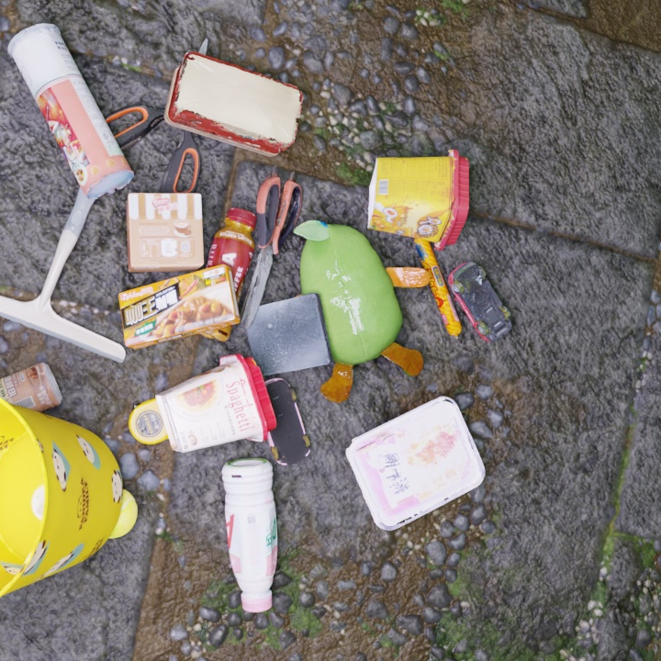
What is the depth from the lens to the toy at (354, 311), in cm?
114.6
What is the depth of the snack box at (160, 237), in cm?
109.9
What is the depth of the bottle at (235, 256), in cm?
112.4
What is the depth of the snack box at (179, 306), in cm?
108.7
